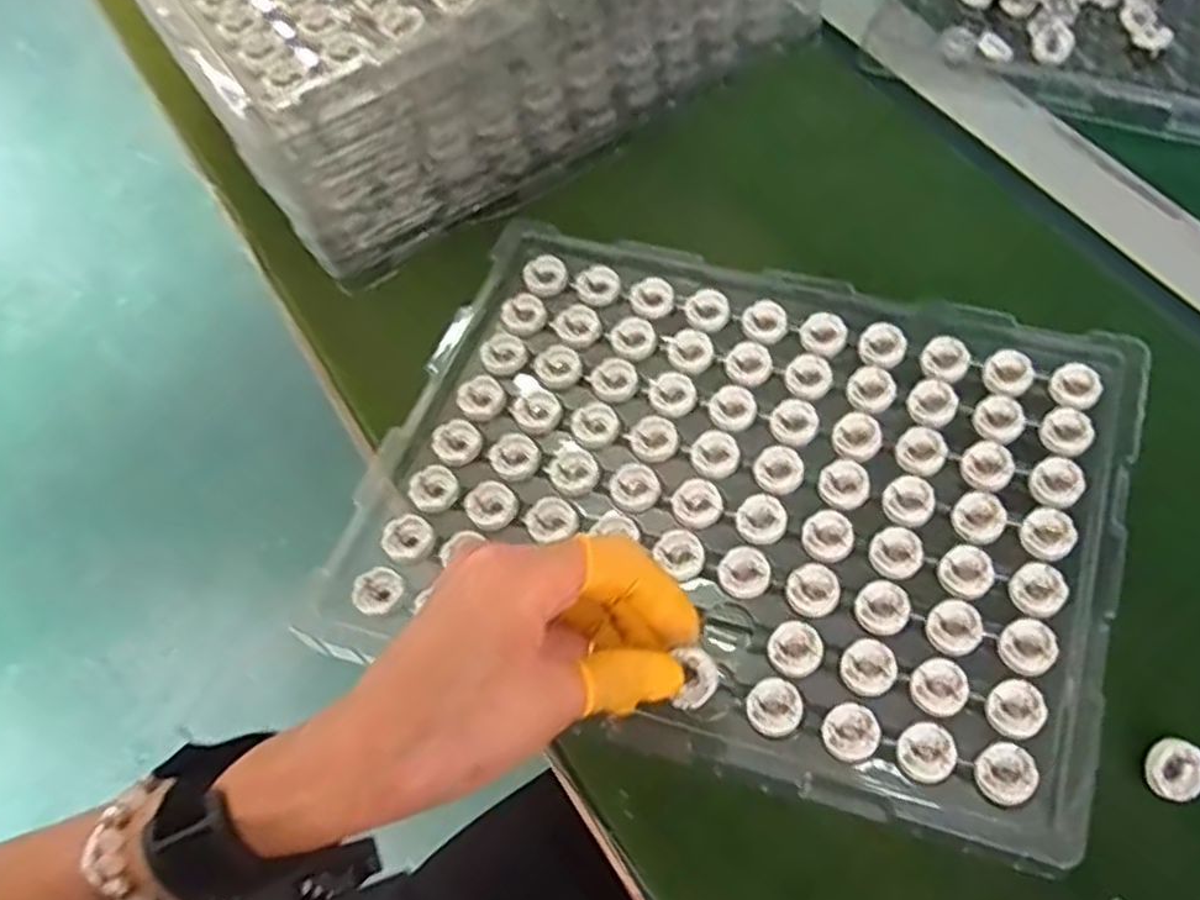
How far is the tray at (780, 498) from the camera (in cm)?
39.3
